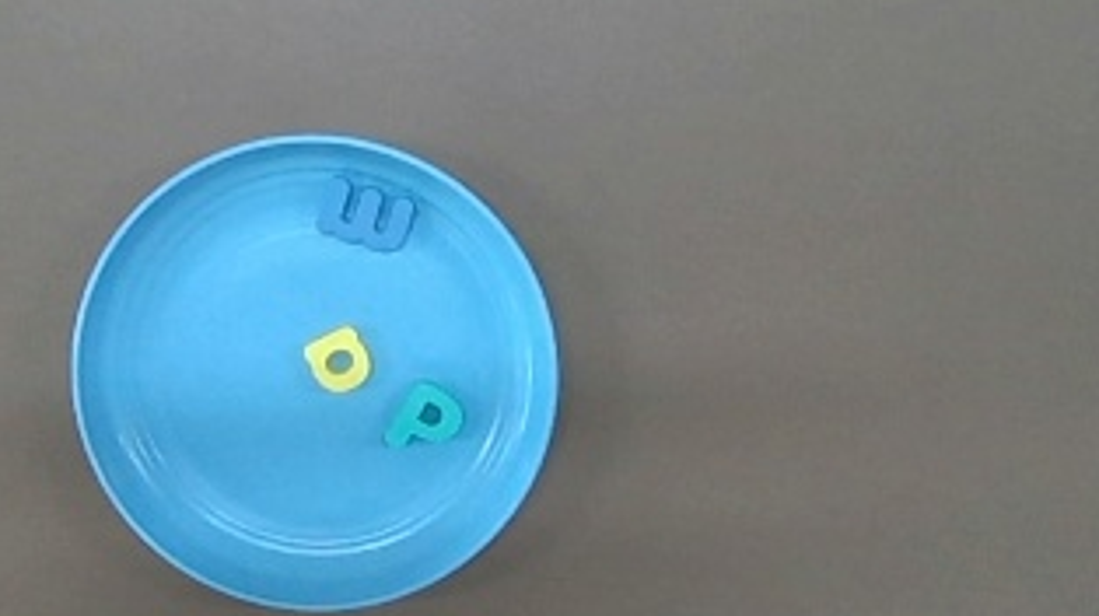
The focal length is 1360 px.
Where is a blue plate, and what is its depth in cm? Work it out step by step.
Position in the image: (313, 327)
Opposite edges: (75, 374), (558, 374)
Apparent size = 558 − 75 = 483 px
Real size ≈ 19.7 cm
Distance = focal length × real size / apparent size = 1360 × 19.7 / 483 = 55.5 cm
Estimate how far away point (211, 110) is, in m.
0.560
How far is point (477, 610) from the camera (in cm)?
59.4
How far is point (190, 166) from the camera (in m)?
0.564
